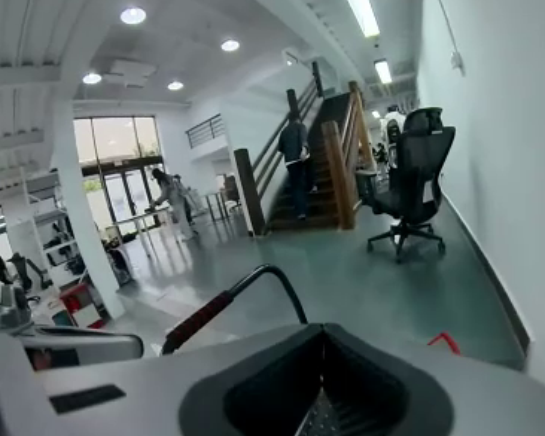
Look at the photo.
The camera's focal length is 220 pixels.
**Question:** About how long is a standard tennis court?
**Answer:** A standard tennis court is about 23.8 metres (78 feet) long.

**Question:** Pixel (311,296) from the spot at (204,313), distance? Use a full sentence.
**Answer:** As the crow flies, pixel (311,296) to the spot at (204,313) is 1.05m.

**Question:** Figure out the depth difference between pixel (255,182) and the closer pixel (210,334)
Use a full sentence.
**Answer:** The depth of pixel (255,182) minus the depth of pixel (210,334) comes out to 1.88m.

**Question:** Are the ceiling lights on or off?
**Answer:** They are on.

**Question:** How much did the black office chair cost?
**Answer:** I can't tell what the chair cost from a photo.

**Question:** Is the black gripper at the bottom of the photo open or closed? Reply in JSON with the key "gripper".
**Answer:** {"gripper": "closed"}

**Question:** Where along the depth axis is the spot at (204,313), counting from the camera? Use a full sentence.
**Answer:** The camera is separated from the spot at (204,313) by 0.51m.

